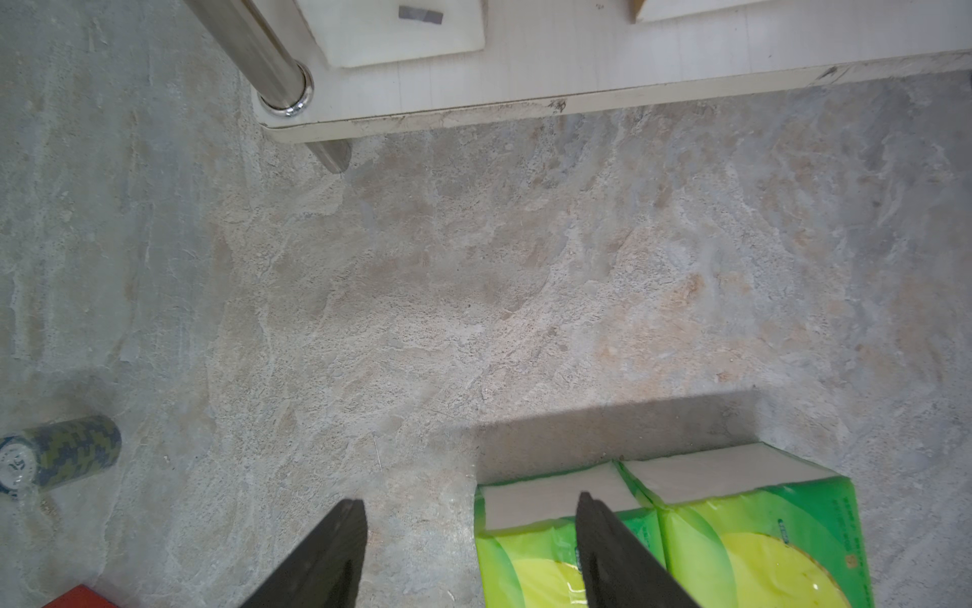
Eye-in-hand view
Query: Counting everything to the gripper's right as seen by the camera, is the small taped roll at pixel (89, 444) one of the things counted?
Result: no
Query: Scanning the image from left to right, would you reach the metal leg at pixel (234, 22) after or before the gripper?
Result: before
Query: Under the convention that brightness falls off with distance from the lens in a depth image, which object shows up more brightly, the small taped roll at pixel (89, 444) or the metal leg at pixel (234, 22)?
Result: the metal leg
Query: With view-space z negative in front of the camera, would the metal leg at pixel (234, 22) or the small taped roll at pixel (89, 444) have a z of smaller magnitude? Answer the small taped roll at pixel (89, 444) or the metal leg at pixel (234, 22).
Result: the metal leg
